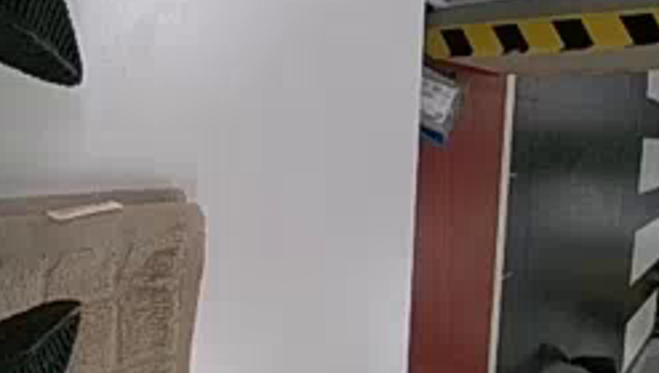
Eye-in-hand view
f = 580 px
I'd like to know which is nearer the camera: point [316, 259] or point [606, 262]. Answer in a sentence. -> Point [316, 259] is nearer the lens.
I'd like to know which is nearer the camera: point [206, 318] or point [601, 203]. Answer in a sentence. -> Point [206, 318] is nearer the lens.
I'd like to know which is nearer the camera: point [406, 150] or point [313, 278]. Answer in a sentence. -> Point [313, 278] is nearer the lens.
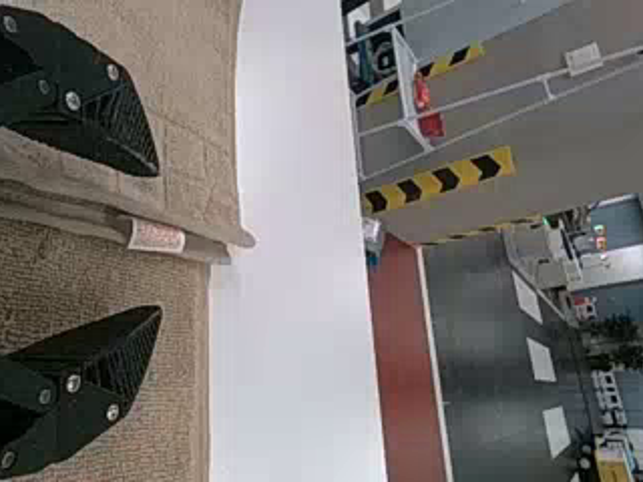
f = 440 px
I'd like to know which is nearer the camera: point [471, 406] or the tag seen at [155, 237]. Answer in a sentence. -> The tag seen at [155, 237] is nearer the lens.
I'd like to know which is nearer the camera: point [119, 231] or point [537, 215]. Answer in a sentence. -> Point [119, 231] is nearer the lens.
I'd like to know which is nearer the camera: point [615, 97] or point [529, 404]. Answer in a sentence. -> Point [615, 97] is nearer the lens.
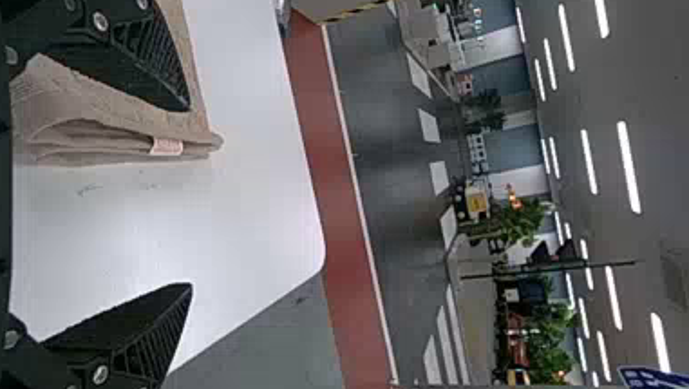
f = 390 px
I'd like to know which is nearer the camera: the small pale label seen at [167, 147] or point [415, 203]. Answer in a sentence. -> The small pale label seen at [167, 147] is nearer the lens.
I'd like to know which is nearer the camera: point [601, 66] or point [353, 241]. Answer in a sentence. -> Point [353, 241] is nearer the lens.
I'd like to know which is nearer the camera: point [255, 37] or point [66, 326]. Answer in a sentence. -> Point [66, 326] is nearer the lens.
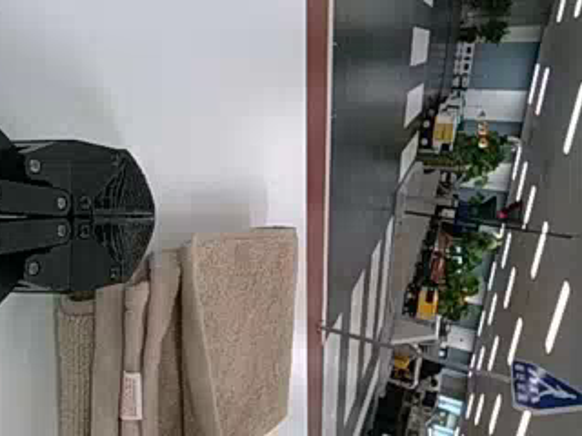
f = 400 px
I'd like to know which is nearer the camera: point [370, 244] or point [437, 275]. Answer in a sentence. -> Point [370, 244] is nearer the lens.
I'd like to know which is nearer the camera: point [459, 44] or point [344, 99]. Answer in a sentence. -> Point [344, 99] is nearer the lens.
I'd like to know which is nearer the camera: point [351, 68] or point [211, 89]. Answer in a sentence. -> Point [211, 89] is nearer the lens.
